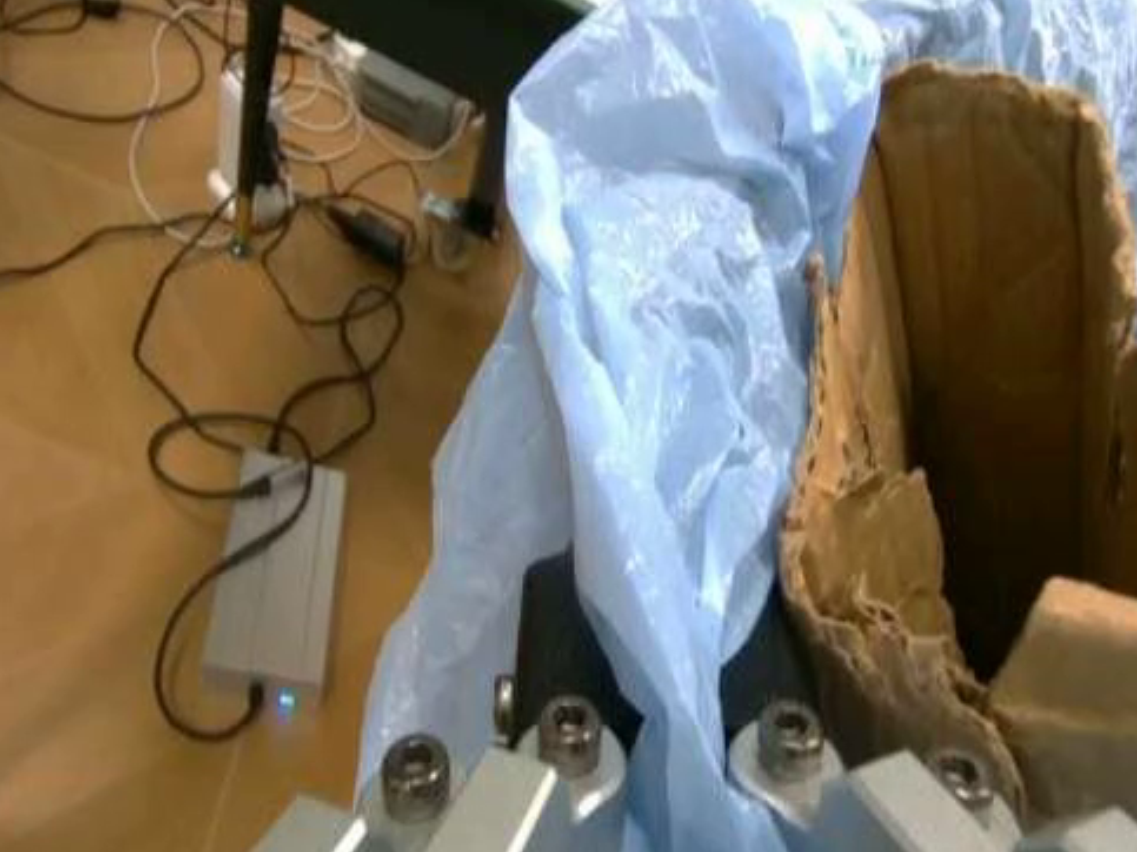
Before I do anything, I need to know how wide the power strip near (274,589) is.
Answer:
Looks like 123mm.
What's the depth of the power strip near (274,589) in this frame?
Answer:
921mm or so.
